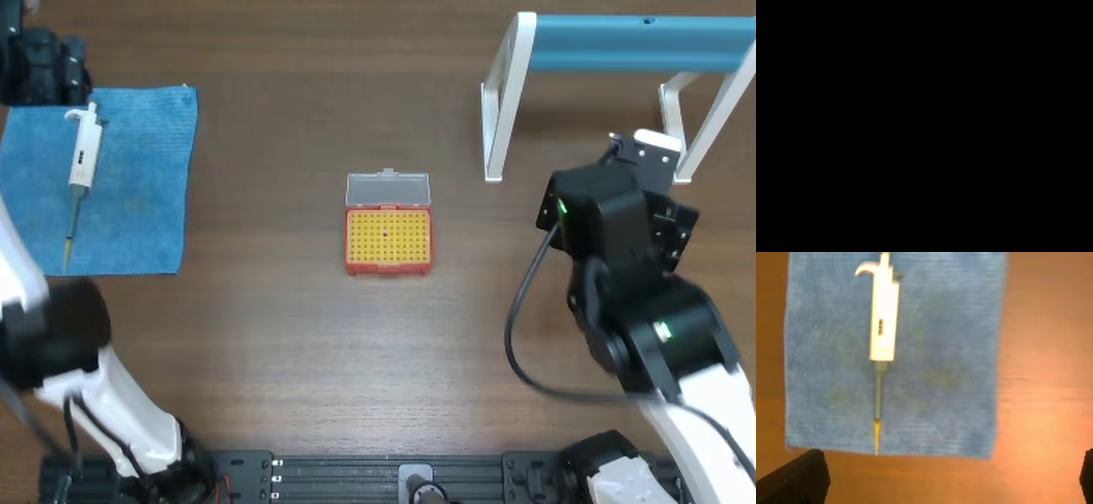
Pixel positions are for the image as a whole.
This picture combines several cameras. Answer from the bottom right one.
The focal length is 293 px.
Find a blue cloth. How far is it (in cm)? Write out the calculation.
Location: (945, 332)
Edge pixels: (784, 335), (997, 342)
Size in pixels = sqrt((997 - 784)^2 + (342 - 335)^2) = 213 px
Actual size ≈ 29.3 cm
Depth = focal length * actual size / size in pixels = 293 * 29.3 / 213 = 40.3 cm
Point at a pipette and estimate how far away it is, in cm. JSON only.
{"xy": [882, 324], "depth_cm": 37.5}
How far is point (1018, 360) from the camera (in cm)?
39.7
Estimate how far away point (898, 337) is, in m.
0.397
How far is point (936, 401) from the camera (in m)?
0.401
